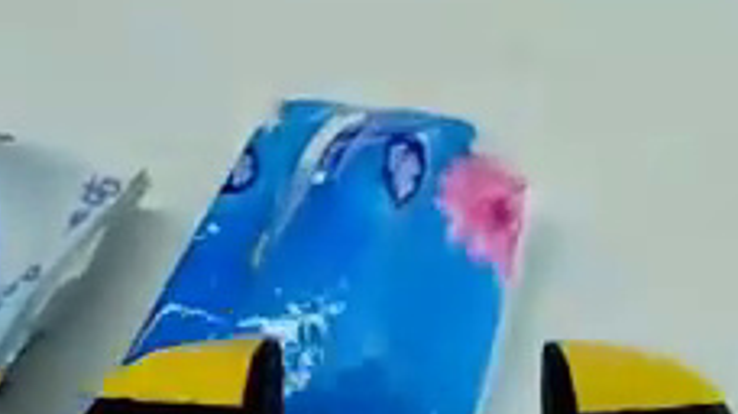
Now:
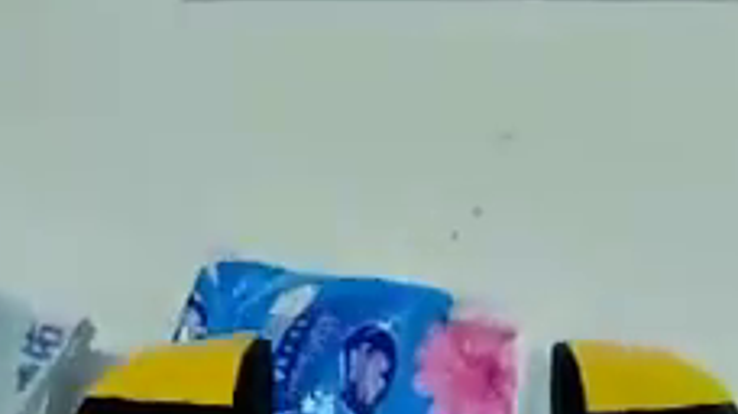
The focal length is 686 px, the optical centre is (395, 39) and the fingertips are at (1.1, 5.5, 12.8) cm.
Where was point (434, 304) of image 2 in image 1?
[459, 135]
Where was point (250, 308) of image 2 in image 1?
[299, 138]
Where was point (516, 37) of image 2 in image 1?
out of view
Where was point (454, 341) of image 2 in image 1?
[472, 177]
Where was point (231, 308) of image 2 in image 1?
[281, 146]
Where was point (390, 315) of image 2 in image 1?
[423, 132]
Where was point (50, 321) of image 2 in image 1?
[108, 175]
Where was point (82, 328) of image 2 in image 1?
[139, 180]
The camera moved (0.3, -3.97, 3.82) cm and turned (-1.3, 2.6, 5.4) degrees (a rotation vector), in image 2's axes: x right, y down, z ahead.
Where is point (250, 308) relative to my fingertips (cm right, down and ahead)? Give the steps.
In image 1: (299, 138)
Lens distortion: too large to triangulate
Estimated depth ≈ 14.7 cm
Right of the camera ≈ -3.3 cm
Down from the camera ≈ 6.2 cm
From the fingertips = (right, down, depth) - fingertips = (-3.3, 6.2, 14.7) - (1.1, 5.5, 12.8) = (-4.4, 0.7, 1.9) cm
Between the fingers? no
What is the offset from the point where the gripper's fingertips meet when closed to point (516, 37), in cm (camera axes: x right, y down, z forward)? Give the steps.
In image 1: out of view, so can't triangulate
Estimated depth ≈ 27.1 cm
Right of the camera = (x - centre x) * depth / focal length = (516 - 395) * 27.1 / 686 = 4.8 cm
Down from the camera = (y - centre y) * depth / focal length = (37 - 39) * 27.1 / 686 = -0.1 cm
From the fingertips = (right, down, depth) - fingertips = (4.8, -0.1, 27.1) - (1.1, 5.5, 12.8) = (3.7, -5.6, 14.3) cm
Between the fingers? no
